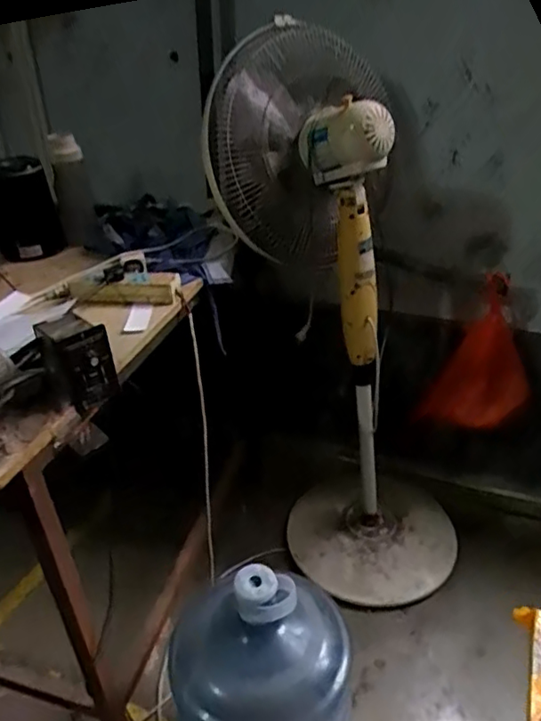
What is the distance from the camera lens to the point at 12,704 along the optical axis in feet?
3.60

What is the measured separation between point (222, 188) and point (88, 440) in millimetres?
490

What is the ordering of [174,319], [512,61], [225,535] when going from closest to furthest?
1. [174,319]
2. [512,61]
3. [225,535]

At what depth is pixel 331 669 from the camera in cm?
77.9

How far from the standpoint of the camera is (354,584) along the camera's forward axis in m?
1.24

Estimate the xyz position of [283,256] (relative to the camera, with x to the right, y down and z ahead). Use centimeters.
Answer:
(2.4, -19.4, 108.4)

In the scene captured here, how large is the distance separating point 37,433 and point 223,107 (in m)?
0.64

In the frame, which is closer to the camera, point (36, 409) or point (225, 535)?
point (36, 409)

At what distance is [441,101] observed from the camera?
113.9cm

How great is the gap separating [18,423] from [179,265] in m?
0.45

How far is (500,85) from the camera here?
1083mm

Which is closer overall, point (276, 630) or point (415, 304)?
point (276, 630)

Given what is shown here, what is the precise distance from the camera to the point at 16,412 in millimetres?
673

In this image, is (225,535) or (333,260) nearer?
(333,260)

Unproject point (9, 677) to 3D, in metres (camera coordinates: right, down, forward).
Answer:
(-0.431, 0.524, 0.954)

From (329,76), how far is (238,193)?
26.2 centimetres

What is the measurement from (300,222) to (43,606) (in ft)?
3.12

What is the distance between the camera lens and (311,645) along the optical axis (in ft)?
2.61

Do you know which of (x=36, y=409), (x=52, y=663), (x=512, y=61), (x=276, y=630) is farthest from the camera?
(x=52, y=663)

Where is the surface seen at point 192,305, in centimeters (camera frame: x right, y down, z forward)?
(-13.1, -9.2, 97.0)

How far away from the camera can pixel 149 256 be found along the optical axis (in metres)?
1.03

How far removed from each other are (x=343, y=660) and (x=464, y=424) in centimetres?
80.6

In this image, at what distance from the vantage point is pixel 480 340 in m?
1.32
